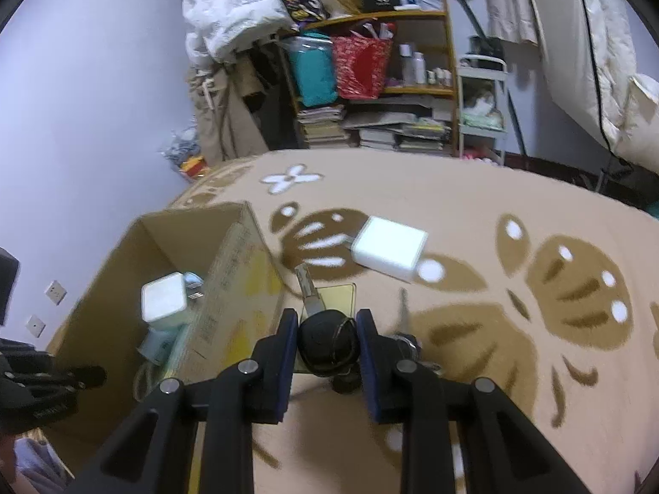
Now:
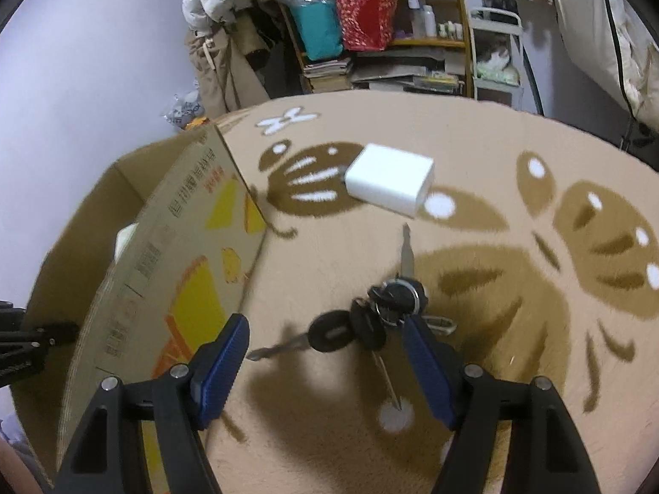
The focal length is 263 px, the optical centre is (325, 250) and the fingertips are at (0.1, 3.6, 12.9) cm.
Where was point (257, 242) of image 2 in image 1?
[276, 302]
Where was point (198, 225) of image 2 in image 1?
[239, 294]
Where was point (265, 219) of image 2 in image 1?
[282, 280]
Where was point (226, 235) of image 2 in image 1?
[257, 300]
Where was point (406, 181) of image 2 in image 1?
[404, 252]
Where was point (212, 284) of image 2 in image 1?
[249, 341]
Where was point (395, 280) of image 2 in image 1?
[395, 336]
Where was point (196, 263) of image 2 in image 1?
[238, 326]
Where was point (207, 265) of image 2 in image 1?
[245, 327]
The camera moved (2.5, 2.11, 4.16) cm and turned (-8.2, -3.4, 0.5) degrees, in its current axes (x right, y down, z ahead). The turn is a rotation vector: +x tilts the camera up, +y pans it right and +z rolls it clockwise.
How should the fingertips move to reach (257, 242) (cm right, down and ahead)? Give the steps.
In image 1: (276, 302)
Lens distortion: small
With the camera's turn undone = (276, 302) rotated by (8.2, 3.4, -0.5) degrees = (293, 264)
Shift in x = 293 − 257 = 36 px
Pixels from centre = 293 − 325 = -32 px
Depth = (focal length × move right − pixels from centre × move ahead) ÷ shift = (263 × 2.5 − (-32) × 4.16) ÷ 36 = (657.5 − (-133.12)) ÷ 36 = 790.62 ÷ 36 = 22.0 cm
Right of the camera = (x − centre x) × depth ÷ focal length = (257 − 325) × 22.0 ÷ 263 = -5.7 cm
Down from the camera = (y − centre y) × depth ÷ focal length = (242 − 250) × 22.0 ÷ 263 = -0.7 cm
Offset = (right, down, depth) − fingertips = (-5.7, -0.7, 22.0) − (0.1, 3.6, 12.9) = (-5.8, -4.3, 9.1) cm
Would closing now pinch that exact spot? no
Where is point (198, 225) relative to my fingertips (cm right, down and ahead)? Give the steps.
In image 1: (239, 294)
Lens distortion: too large to triangulate
Depth by eye ≈ 14.2 cm
Right of the camera ≈ -7.5 cm
Down from the camera ≈ -1.5 cm
Offset = (right, down, depth) − fingertips = (-7.5, -1.5, 14.2) − (0.1, 3.6, 12.9) = (-7.6, -5.1, 1.3) cm
Would closing now pinch that exact spot? no
